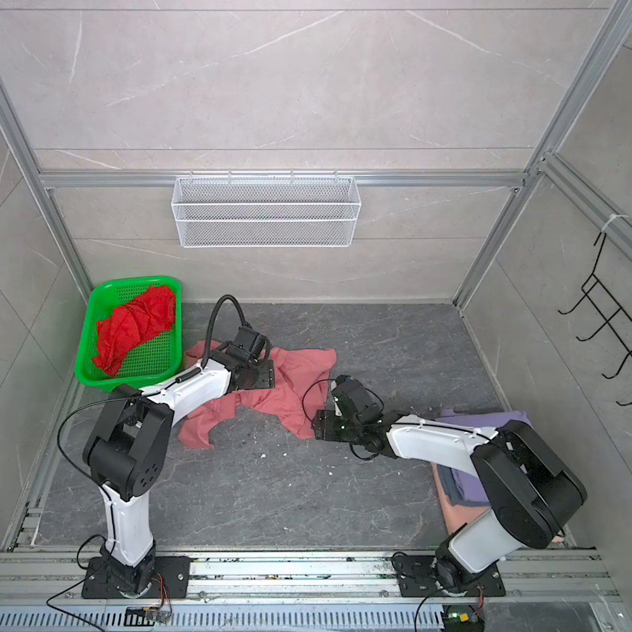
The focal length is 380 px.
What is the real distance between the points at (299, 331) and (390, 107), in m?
0.606
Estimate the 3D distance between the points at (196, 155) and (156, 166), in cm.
10.3
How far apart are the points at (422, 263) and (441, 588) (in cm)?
83.2
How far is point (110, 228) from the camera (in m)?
1.059
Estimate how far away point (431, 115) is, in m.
0.840
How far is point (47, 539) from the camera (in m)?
0.800
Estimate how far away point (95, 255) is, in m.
1.120
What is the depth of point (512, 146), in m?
0.895
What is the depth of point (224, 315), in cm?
119.6
